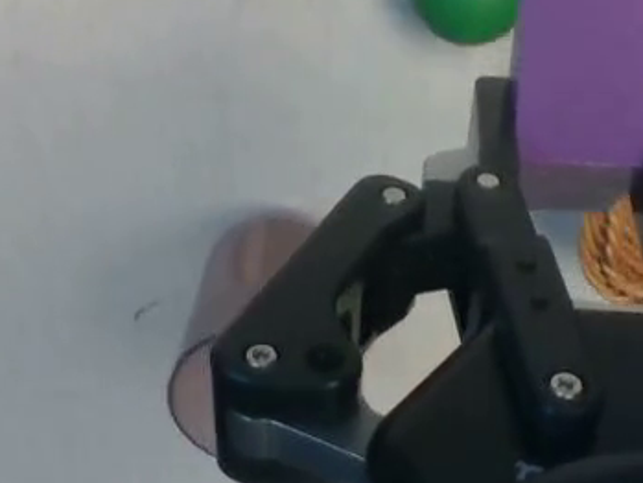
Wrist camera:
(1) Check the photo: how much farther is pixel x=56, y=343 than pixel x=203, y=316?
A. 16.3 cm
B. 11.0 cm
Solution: B
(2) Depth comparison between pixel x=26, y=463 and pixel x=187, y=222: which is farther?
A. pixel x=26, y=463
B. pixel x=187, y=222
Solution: A
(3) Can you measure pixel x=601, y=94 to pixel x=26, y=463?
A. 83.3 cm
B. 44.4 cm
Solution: B
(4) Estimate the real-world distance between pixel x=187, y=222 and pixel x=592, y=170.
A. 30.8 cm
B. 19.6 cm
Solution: A
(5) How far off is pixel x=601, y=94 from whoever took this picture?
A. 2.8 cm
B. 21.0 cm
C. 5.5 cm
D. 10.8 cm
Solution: B
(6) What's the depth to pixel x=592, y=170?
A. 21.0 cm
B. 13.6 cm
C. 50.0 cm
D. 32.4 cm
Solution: A
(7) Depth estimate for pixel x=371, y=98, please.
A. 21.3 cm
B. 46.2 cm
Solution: B
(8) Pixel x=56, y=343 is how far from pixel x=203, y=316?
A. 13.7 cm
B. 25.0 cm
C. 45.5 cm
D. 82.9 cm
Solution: A
